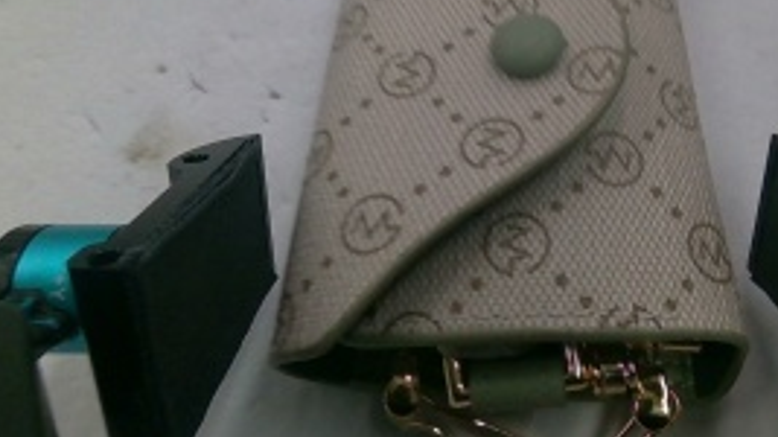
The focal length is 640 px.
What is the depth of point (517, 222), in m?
0.083
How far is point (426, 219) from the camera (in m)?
0.079
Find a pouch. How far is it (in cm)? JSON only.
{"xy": [514, 120], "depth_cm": 8.5}
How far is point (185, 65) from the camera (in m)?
0.131
